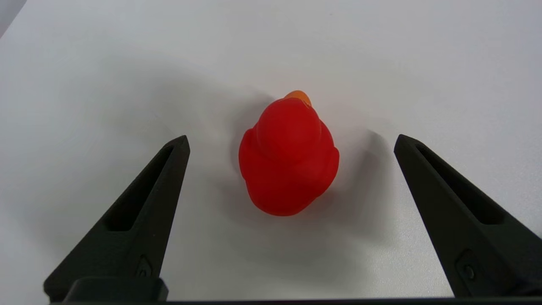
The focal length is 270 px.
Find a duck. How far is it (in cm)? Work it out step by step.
Location: (288, 159)
Edges: (259, 117), (312, 201)
Apparent span = √((312 − 259)² + (201 − 117)²) = 99 px
True span ≈ 4.4 cm
Distance from the camera = focal length × true span / apparent span = 270 × 4.4 / 99 = 12.0 cm
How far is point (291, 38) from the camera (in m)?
0.156
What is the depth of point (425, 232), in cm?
12.9
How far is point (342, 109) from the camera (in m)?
0.145
